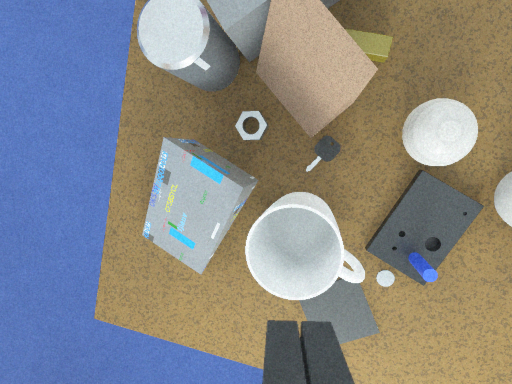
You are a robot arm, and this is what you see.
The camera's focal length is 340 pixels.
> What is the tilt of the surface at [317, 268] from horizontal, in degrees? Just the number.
89
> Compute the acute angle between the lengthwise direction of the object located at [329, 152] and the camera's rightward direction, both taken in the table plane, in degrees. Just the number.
48
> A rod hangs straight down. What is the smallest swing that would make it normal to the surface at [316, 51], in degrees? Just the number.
70
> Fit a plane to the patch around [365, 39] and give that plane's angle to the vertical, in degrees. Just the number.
90
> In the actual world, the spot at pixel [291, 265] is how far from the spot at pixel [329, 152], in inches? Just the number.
5
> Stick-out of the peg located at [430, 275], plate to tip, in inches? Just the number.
2
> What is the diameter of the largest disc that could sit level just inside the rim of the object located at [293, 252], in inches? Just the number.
3
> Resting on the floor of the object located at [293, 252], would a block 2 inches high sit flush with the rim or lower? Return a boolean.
True
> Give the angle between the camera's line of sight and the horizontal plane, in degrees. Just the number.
78
